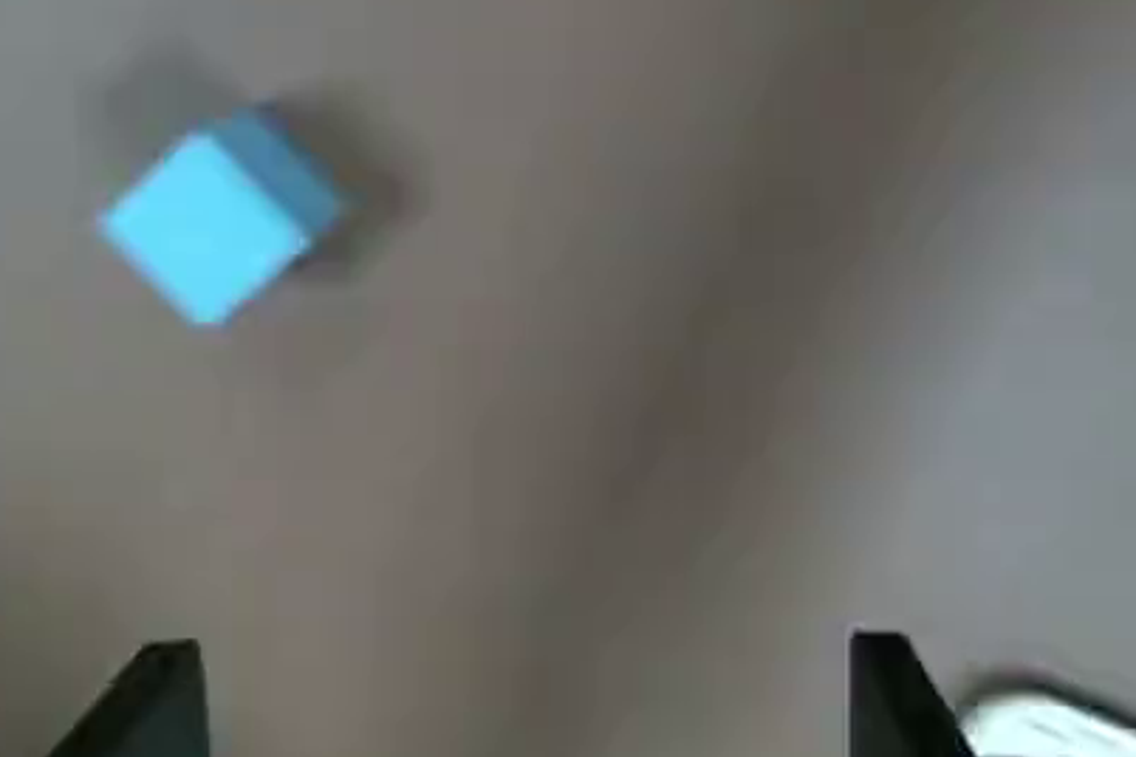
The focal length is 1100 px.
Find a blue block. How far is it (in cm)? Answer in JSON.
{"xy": [233, 204], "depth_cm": 43.2}
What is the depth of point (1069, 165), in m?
0.47
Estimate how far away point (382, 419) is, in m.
0.53
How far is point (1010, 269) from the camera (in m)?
0.48
